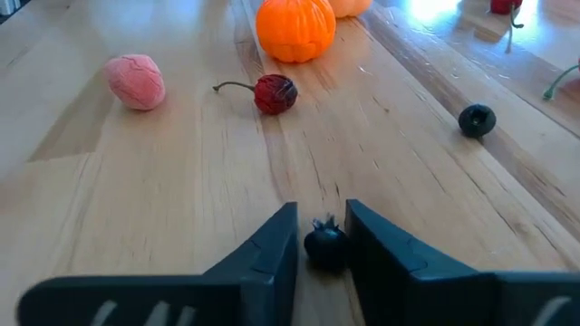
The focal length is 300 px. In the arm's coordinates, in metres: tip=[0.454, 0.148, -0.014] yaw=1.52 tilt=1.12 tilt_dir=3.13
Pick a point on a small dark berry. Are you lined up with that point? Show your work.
Small dark berry: at (323, 244)
Going straight down, the gripper lands at: (322, 219)
Error right in the picture ≈ 0.000 m
Error up in the picture ≈ -0.014 m
Picture right, in the arm's axes = (cos(yaw), sin(yaw)) = (cos(1.52), sin(1.52)) = (0.051, 0.999)
Picture up, in the arm's axes = (-sin(yaw), cos(yaw)) = (-0.999, 0.051)
Move = error right × picture right + error up × picture up = 0.000 × (0.051, 0.999) + (-0.014) × (-0.999, 0.051) = (0.014, -0.001) m
New position = tip + move = (0.454, 0.148) + (0.014, -0.001) = (0.468, 0.147) m
Length of the move = √(0.014² + (-0.001)²) = 0.014 m
Lined up (within 0.02 m)? 0.014 < 0.02, so yes
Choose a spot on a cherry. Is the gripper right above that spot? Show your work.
Cherry: at (275, 93)
Going straight down, the gripper lands at: (322, 219)
Error right in the picture ≈ -0.020 m
Error up in the picture ≈ 0.072 m
Picture right, in the arm's axes = (cos(yaw), sin(yaw)) = (cos(1.52), sin(1.52)) = (0.051, 0.999)
Picture up, in the arm's axes = (-sin(yaw), cos(yaw)) = (-0.999, 0.051)
Move = error right × picture right + error up × picture up = -0.020 × (0.051, 0.999) + 0.072 × (-0.999, 0.051) = (-0.073, -0.016) m
New position = tip + move = (0.454, 0.148) + (-0.073, -0.016) = (0.381, 0.132) m
Length of the move = √((-0.073)² + (-0.016)²) = 0.075 m
Lined up (within 0.02 m)? 0.075 ≥ 0.02, so no
